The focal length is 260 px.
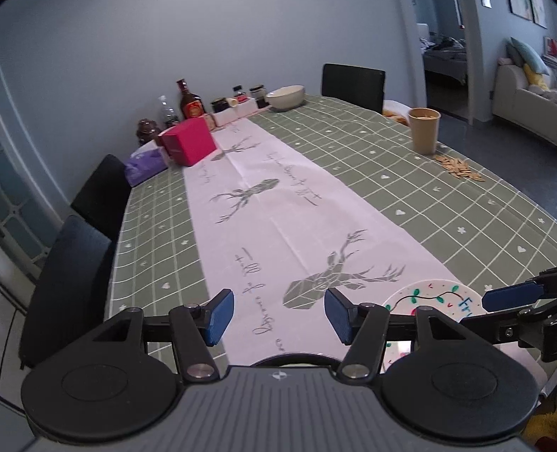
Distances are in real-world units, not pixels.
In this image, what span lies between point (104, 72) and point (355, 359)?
1.252 metres

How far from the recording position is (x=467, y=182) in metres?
0.397

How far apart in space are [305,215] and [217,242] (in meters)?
0.162

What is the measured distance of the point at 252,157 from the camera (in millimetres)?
690

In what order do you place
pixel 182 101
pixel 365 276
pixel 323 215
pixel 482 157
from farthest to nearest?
pixel 482 157 → pixel 182 101 → pixel 323 215 → pixel 365 276

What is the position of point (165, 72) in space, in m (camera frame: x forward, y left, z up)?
(0.903, 0.473, 0.648)

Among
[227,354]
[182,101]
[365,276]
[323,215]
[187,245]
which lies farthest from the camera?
[182,101]

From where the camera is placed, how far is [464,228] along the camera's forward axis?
0.331m

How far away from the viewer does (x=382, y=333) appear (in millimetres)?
75

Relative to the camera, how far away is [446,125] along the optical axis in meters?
2.064

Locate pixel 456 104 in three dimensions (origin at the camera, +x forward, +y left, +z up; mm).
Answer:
(2328, -2064, 1434)

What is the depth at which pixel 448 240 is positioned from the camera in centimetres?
32.6

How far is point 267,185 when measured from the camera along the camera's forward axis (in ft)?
1.847

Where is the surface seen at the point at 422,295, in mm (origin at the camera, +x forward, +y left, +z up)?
(258, -162, -77)

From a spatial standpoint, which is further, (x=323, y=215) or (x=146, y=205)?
(x=146, y=205)

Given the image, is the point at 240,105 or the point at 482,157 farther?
the point at 482,157

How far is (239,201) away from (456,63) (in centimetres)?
373.6

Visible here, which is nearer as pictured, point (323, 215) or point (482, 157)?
point (323, 215)

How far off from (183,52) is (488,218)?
45.91 inches

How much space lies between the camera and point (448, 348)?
61 millimetres

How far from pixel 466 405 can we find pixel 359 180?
48.4 centimetres

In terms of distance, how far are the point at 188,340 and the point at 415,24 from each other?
5.994ft

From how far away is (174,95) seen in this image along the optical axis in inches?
38.22
